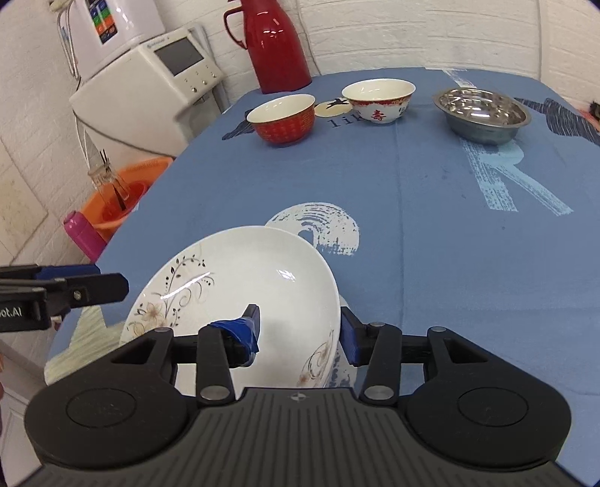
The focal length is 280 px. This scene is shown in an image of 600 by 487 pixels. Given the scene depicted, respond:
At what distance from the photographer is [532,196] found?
22.6 centimetres

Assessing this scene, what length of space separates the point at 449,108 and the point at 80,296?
0.469 m

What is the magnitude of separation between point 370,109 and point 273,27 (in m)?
0.411

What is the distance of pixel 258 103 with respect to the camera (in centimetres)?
62.0

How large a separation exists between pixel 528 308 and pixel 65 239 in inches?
44.83

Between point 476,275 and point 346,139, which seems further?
point 346,139

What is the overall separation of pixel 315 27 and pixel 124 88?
543 mm

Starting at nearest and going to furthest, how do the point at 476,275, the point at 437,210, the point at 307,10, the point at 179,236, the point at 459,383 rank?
the point at 459,383, the point at 476,275, the point at 437,210, the point at 179,236, the point at 307,10

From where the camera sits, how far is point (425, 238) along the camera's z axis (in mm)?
233

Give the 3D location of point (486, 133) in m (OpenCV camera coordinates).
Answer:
(0.234, -0.137, 0.273)

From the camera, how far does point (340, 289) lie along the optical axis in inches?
8.80

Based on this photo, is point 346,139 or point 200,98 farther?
point 200,98

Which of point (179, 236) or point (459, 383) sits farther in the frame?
point (179, 236)

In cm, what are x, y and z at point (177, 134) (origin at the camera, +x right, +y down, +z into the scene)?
(-33.3, -29.7, 67.1)

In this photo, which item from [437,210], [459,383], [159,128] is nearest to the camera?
[459,383]

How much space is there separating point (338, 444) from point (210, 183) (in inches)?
15.91

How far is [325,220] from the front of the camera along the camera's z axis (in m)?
0.281

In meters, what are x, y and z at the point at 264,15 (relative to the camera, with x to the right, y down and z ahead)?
(-0.085, -0.555, 0.508)

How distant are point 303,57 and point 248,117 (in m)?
0.362

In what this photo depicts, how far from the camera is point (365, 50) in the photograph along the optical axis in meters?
0.611

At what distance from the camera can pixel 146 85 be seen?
55.3 cm

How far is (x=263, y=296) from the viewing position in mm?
184

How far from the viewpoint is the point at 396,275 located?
8.58 inches
